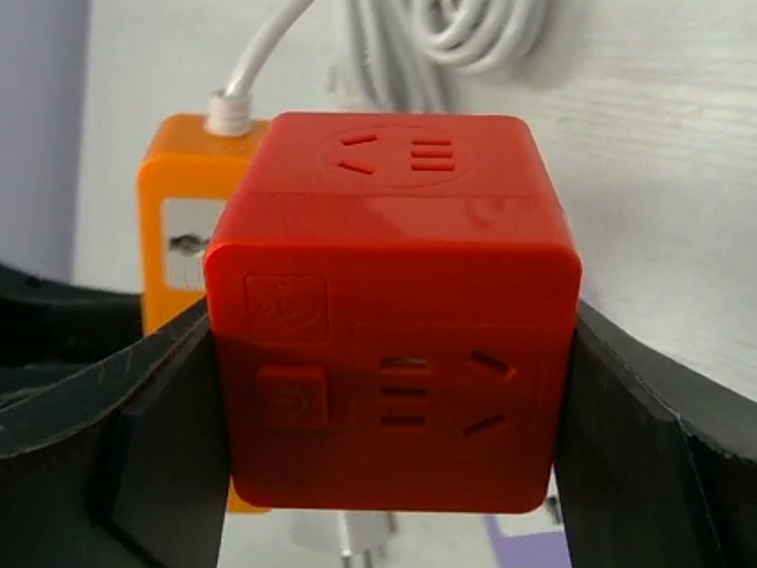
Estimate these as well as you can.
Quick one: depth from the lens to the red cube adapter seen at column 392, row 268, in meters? 0.106
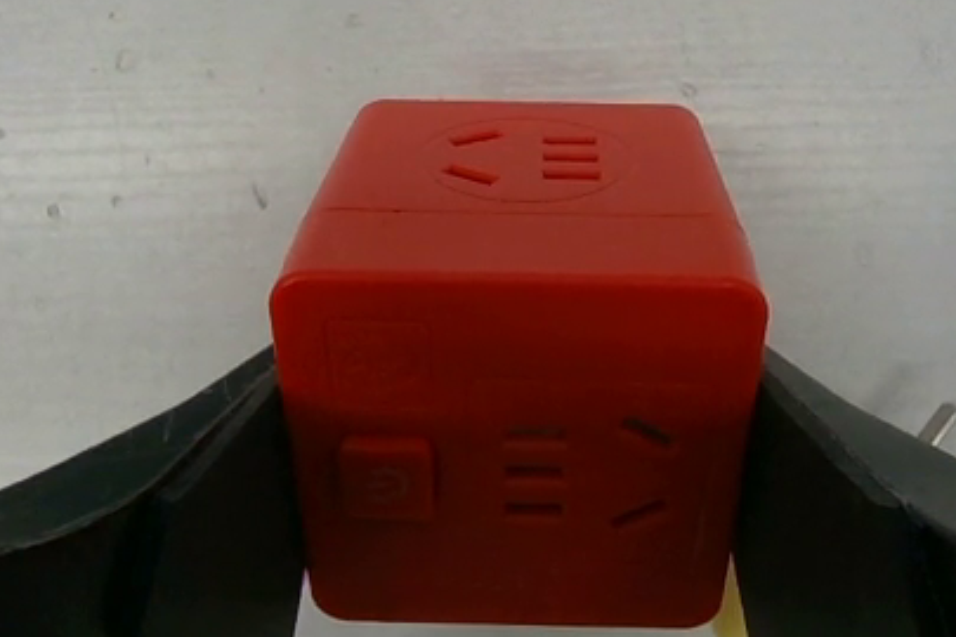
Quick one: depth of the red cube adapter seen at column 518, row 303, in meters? 0.103
